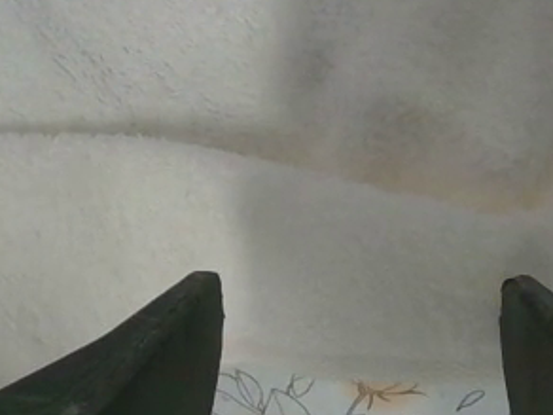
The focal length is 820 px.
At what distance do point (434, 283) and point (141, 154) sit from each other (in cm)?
7.8

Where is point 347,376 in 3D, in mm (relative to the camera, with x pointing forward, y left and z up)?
(198, -18, -41)

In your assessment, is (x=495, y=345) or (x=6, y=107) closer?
(x=495, y=345)

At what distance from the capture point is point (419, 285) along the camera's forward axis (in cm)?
17.5

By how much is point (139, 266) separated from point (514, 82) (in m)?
0.10

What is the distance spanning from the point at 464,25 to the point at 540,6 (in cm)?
1.6

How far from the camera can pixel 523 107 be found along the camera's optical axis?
158mm

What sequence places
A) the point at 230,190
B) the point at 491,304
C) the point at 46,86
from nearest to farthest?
the point at 491,304, the point at 230,190, the point at 46,86

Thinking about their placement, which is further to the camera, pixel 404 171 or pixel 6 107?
pixel 6 107

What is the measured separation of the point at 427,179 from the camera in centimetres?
17.4

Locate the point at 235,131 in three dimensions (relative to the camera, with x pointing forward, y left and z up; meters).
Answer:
(0.198, 0.009, 0.018)

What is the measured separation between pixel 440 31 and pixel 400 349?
0.07m

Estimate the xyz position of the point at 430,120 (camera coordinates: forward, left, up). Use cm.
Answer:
(17.1, -3.3, 1.8)

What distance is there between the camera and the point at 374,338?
0.19 meters

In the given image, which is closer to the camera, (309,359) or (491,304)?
(491,304)

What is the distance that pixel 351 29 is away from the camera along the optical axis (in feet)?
0.59

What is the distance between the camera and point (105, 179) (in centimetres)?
20.9

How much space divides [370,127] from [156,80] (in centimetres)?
5.7

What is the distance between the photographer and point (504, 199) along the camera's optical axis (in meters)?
0.17

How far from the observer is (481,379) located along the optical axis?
188 millimetres

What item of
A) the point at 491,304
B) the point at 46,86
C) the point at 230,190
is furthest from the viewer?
the point at 46,86

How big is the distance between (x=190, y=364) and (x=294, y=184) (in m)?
0.07

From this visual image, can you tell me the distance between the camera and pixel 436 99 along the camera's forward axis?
170mm
